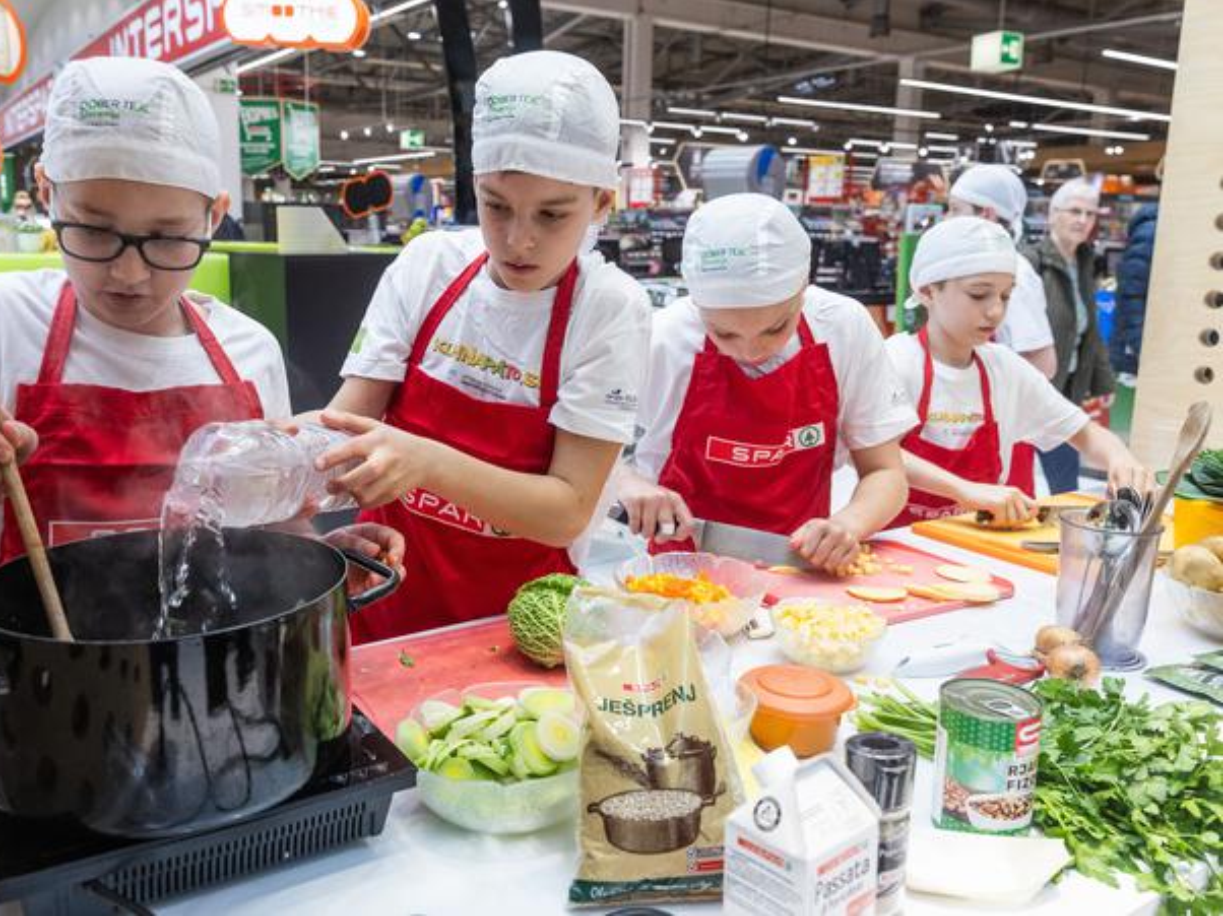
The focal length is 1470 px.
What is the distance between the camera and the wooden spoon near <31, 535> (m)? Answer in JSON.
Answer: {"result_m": 1.3}
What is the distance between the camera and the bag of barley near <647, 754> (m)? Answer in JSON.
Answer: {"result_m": 1.3}
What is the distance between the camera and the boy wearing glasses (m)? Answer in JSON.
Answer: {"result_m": 1.8}
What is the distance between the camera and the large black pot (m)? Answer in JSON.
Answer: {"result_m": 1.2}
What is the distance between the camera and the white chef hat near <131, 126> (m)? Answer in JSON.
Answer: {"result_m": 1.6}
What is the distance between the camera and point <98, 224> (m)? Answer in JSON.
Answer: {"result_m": 1.6}
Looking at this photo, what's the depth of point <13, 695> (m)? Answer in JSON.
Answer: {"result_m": 1.2}
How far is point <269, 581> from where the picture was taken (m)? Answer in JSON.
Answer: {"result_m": 1.5}
